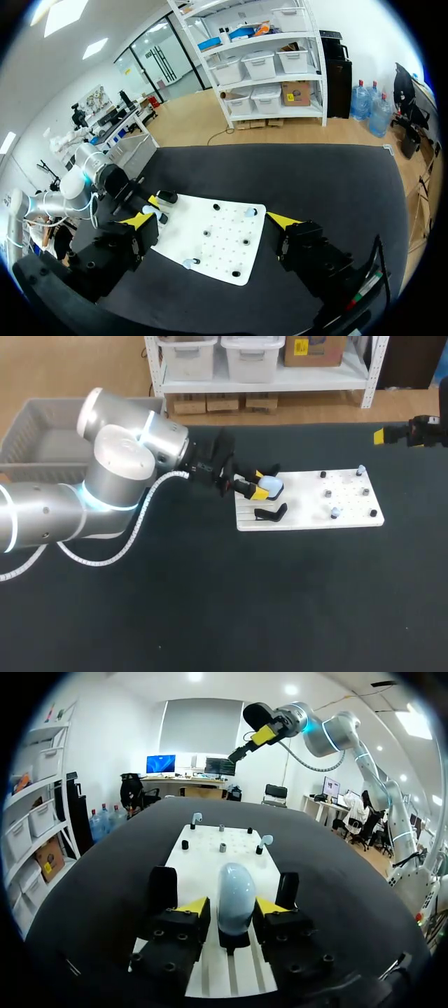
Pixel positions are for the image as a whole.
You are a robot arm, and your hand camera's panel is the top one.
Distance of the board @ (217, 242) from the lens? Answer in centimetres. around 25.1 cm
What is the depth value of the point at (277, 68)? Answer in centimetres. around 120.4 cm
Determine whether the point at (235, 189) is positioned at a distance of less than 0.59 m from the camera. yes
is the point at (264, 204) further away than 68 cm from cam no
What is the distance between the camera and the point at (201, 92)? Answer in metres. around 3.366 m
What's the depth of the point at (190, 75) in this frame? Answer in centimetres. around 321.8 cm
